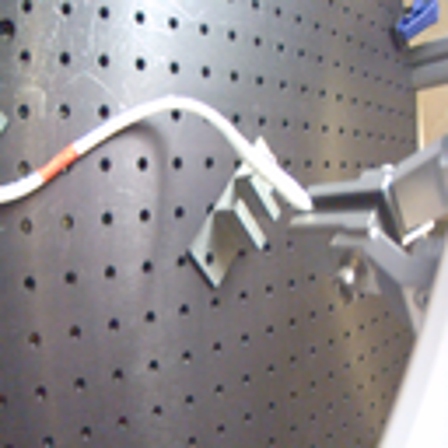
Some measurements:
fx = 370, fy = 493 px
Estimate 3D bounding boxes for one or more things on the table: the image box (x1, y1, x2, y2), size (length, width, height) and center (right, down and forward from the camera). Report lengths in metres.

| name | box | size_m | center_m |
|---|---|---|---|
| gray metal bracket | [189, 164, 280, 287] | [0.062, 0.030, 0.029] | [0.008, 0.002, 0.249] |

